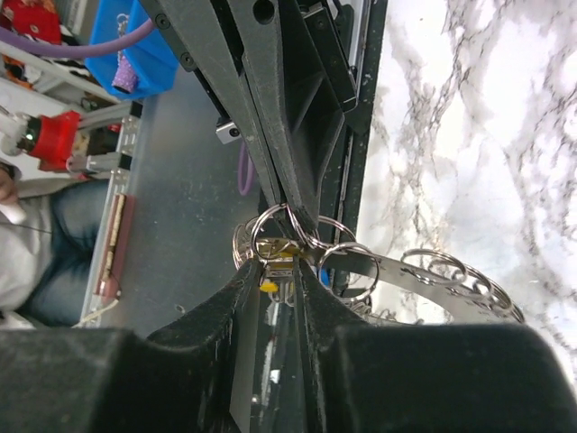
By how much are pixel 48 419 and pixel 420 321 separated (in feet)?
1.183

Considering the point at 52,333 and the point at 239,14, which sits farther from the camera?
the point at 239,14

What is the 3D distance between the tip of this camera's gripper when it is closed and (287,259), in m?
0.007

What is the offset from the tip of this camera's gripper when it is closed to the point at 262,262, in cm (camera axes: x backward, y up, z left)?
(-0.4, 0.0, 0.6)

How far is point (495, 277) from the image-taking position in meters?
0.315

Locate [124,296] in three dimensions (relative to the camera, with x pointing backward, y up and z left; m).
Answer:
(-0.666, -0.147, 0.314)

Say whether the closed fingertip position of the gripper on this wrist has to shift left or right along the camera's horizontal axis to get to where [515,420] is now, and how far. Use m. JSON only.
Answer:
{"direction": "right", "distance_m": 0.025}

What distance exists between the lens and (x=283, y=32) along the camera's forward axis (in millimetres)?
151

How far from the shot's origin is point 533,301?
295mm

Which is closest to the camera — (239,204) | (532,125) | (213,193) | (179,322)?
(179,322)

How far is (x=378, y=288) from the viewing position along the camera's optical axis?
379 mm

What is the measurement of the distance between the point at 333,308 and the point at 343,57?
0.126 metres

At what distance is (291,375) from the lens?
1.394 ft

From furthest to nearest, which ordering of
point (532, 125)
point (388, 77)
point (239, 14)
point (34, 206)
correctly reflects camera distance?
point (34, 206), point (388, 77), point (532, 125), point (239, 14)

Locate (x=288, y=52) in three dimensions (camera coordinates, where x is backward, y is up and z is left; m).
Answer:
(-0.156, 0.073, 0.001)

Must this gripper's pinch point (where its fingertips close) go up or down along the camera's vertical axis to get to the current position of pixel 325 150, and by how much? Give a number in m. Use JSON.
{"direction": "up", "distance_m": 0.052}

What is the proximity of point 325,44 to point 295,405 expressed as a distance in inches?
15.46

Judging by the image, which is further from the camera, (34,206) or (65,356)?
(34,206)

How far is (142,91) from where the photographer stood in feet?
2.254

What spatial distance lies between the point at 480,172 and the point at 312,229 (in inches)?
10.35

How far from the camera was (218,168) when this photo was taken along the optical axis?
0.570 metres

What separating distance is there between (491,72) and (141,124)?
25.99 inches

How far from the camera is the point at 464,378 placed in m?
0.031

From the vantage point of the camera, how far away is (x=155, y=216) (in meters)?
0.656

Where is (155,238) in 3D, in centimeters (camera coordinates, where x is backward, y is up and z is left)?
(-64.2, -3.7, 24.6)

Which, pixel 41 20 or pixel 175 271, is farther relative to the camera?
pixel 41 20

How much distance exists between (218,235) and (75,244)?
657 millimetres
